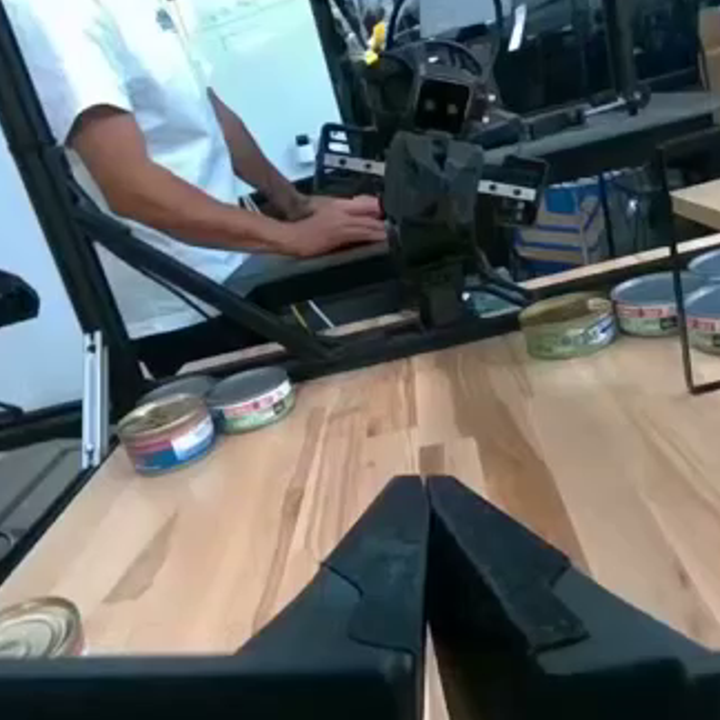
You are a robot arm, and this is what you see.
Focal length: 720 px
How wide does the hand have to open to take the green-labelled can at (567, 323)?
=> 78 mm
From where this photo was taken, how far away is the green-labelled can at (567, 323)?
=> Roughly 645 mm.
